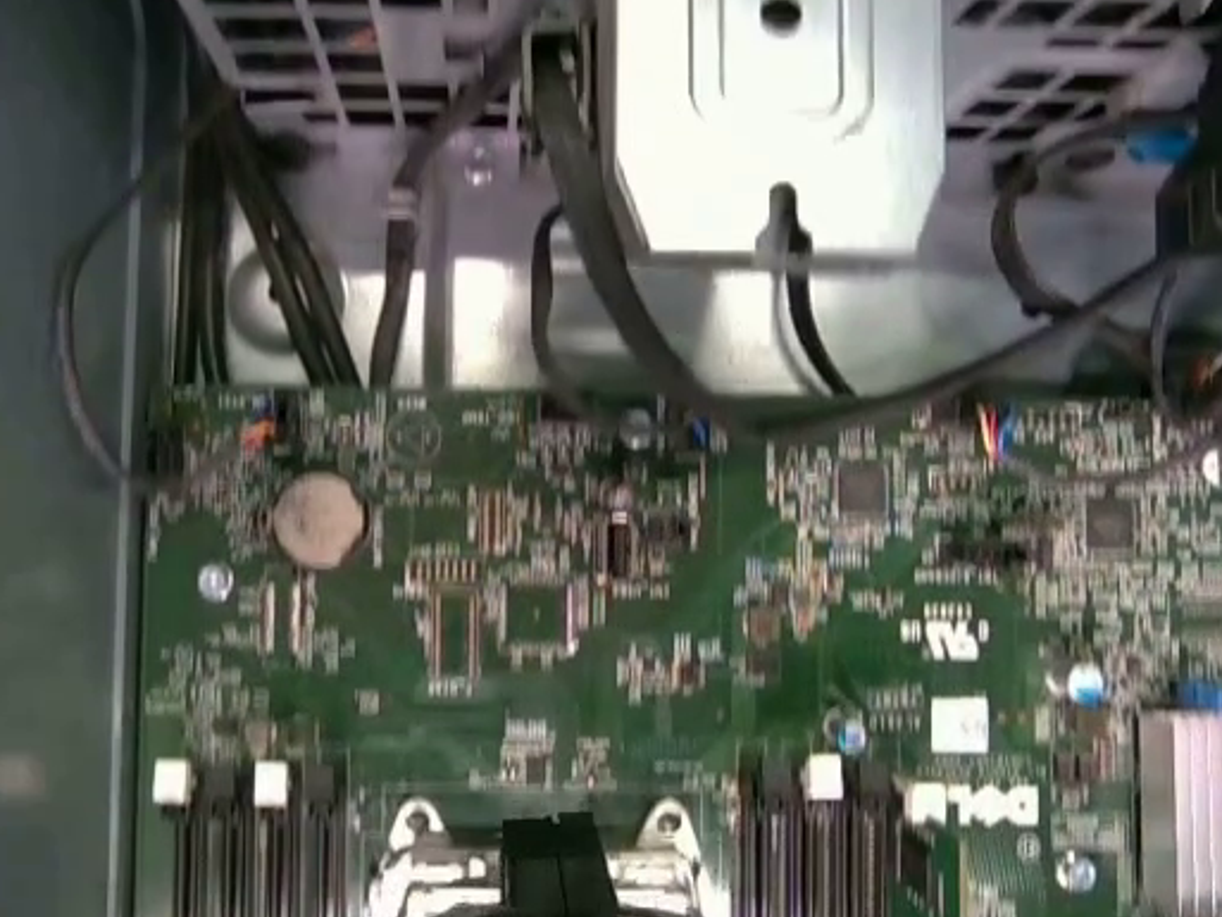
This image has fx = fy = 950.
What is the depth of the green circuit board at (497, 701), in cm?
21.6
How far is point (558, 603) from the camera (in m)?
0.213
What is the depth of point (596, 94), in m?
0.150
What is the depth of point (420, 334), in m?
0.231
